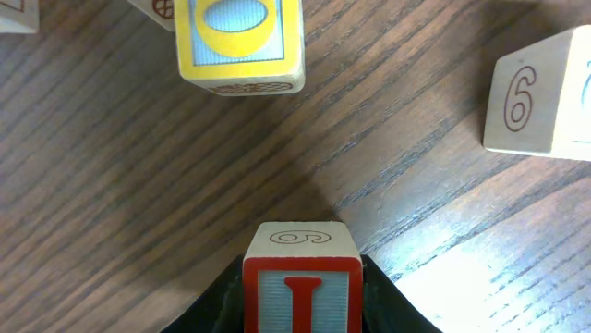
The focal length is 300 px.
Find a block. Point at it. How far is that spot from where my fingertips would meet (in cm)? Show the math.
Where the fingertips would meet: at (294, 273), depth ≈ 9.5 cm
Block: at (302, 266), depth ≈ 7.4 cm
Ahead = object depth − fingertip depth = 7.4 − 9.5 = -2.1 cm
Right of the fingertips ≈ 0.2 cm
Down from the fingertips ≈ -0.9 cm
Total distance = √(ahead² + right² + down²) = √((-2.1)² + 0.2² + (-0.9)²) = 2.3 cm
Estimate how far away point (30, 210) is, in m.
0.109
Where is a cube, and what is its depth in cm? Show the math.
Position in the image: (238, 35)
Opposite edges: (177, 48), (303, 48)
Span in pixels = 303 − 177 = 126 px
Physical span ≈ 3.0 cm
Distance from the camera = focal length × physical span ÷ span in pixels = 300 × 3.0 ÷ 126 = 7.1 cm
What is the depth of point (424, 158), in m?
0.101
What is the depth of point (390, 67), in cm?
9.8
